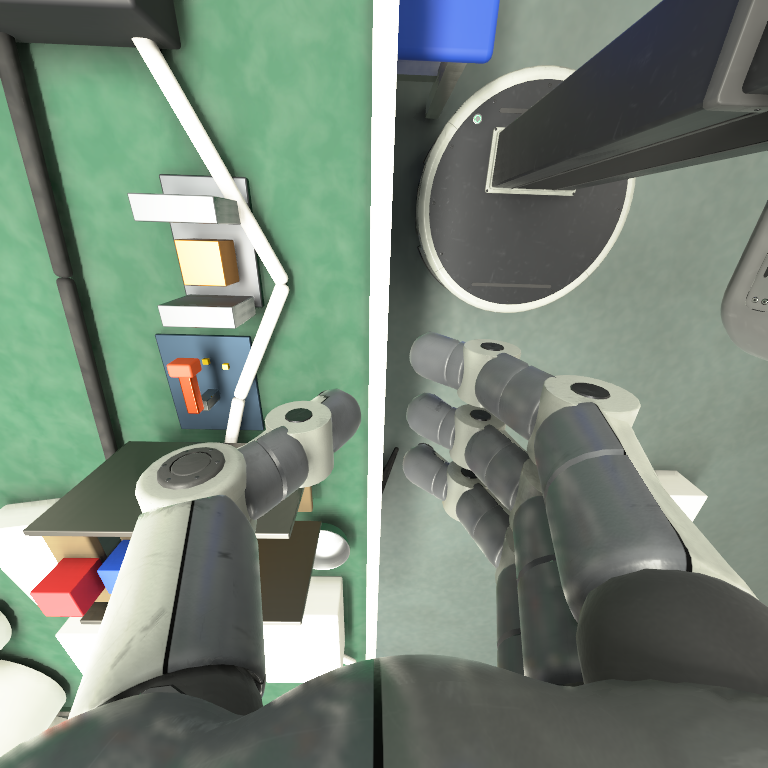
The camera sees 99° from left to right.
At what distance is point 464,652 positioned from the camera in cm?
235.4

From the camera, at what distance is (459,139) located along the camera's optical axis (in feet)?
2.724

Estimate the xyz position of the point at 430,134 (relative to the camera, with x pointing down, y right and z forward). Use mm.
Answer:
(-799, 149, 1037)

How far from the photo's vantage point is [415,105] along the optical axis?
1006 millimetres

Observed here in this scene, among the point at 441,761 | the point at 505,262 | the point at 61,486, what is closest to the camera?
the point at 441,761

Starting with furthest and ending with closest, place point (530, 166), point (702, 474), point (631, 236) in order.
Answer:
1. point (702, 474)
2. point (631, 236)
3. point (530, 166)

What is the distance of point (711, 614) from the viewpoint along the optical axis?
37mm

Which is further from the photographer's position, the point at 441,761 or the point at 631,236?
the point at 631,236

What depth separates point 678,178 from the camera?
1.097 meters

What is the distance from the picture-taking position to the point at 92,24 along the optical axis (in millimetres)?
349

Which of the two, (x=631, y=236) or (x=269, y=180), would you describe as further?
(x=631, y=236)

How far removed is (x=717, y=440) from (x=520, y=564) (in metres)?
2.175

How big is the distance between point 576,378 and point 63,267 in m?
0.675

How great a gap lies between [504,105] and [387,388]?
0.986 meters

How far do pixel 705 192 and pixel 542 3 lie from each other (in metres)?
0.805

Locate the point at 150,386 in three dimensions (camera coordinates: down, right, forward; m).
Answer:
(0.005, -0.428, 0.594)

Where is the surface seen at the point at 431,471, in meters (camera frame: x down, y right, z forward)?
(0.042, 0.023, 0.155)

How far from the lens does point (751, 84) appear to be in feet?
0.891

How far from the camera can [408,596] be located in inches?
81.27

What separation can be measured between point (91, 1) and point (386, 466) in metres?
1.506

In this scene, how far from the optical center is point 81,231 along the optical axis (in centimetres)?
48.3

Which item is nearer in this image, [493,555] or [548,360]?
[493,555]

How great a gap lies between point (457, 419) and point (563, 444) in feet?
0.208
